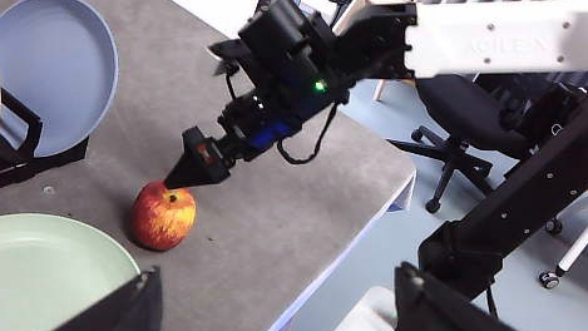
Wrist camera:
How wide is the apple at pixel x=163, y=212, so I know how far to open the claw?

About 7cm.

